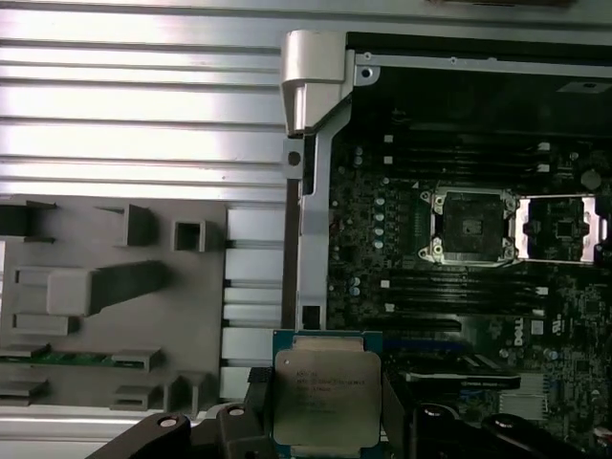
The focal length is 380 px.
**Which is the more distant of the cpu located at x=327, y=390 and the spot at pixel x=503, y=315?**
the spot at pixel x=503, y=315

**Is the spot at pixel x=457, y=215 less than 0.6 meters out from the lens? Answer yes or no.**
yes

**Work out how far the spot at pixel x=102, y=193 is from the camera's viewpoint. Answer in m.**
0.384 meters

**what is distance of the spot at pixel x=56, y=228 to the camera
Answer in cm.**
37.6 centimeters

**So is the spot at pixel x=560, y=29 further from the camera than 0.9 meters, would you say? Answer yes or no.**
no

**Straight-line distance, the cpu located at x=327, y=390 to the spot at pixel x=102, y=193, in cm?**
33.3 centimeters

